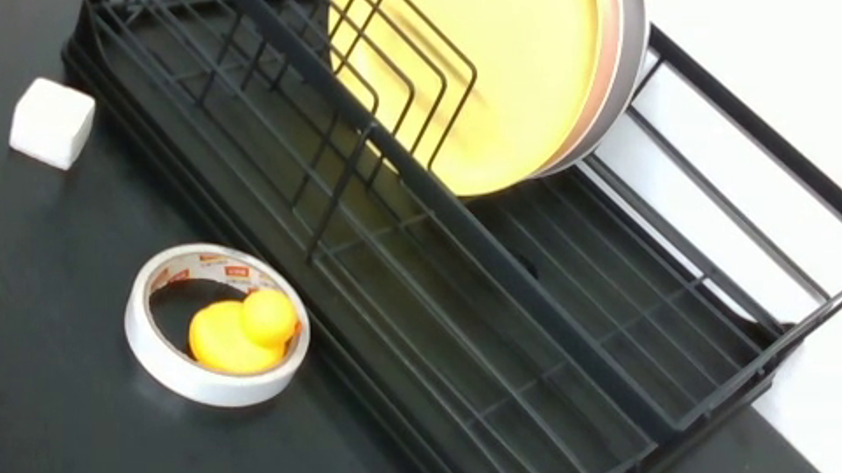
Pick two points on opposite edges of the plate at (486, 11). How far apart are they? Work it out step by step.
Real size ≈ 17.1 cm
Edges: (332, 42), (600, 42)
Apparent size = 600 - 332 = 268 px
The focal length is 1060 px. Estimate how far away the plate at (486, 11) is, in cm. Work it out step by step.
Depth = focal length × real size / apparent size = 1060 × 17.1 / 268 = 67.6 cm
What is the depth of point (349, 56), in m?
0.681
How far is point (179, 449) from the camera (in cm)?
50.1
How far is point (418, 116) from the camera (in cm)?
69.4
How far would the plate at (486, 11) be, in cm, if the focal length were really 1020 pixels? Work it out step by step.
Depth = focal length × real size / apparent size = 1020 × 17.1 / 268 = 65.1 cm
